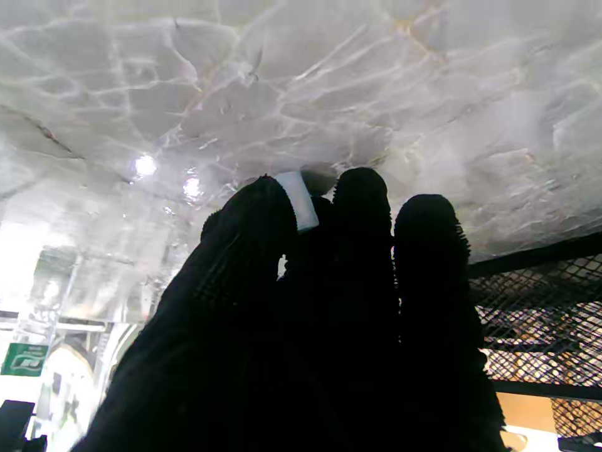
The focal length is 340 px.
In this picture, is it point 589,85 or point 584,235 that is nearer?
point 589,85

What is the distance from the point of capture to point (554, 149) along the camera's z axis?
0.327ft

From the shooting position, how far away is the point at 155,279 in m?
0.30

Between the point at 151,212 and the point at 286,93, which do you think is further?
the point at 151,212

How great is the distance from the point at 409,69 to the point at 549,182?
74 mm

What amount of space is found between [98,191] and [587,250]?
0.22 metres

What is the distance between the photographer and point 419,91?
0.08 metres

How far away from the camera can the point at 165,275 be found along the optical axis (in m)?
0.29

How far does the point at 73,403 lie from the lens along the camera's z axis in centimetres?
188.0

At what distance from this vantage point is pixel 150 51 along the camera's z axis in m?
0.08

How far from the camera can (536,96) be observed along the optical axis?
82 mm

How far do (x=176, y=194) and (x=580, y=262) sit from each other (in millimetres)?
186

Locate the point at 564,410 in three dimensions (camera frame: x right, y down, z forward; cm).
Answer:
(15.1, 10.5, 19.3)

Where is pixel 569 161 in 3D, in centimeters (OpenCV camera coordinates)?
(8.2, -2.0, 10.4)

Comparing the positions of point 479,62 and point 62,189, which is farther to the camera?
point 62,189

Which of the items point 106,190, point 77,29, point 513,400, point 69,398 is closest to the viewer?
point 77,29

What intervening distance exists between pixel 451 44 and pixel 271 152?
0.191 feet

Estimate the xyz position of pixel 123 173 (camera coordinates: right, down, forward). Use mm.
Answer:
(-67, -20, 129)

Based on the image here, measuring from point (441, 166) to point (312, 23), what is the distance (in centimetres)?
6.5

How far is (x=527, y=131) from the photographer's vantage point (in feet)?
0.30

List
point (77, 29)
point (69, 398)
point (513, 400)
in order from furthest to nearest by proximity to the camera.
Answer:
point (69, 398) > point (513, 400) > point (77, 29)

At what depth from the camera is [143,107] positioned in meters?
0.09

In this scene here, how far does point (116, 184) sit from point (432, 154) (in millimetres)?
120
